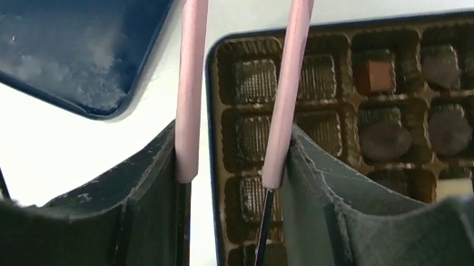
Query: Told to pick the object farther right in the photo, which should the robot choose: the chocolate located at (x=450, y=132) or the blue lid located at (x=60, y=3)?
Result: The chocolate.
Query: If y increases upward from the bottom of the image, is the y of the chocolate located at (x=450, y=132) minus the y of the blue lid located at (x=60, y=3) negative or positive?
Result: Negative.
Query: Which way should I push the blue lid located at (x=60, y=3) to get it closer to the chocolate located at (x=450, y=132): right or left, from the camera's view?
Result: Right.
Query: Scrolling through this picture from its lower end, which of the blue lid located at (x=60, y=3) or the chocolate located at (x=450, y=132) do you come across first?
Result: The chocolate.
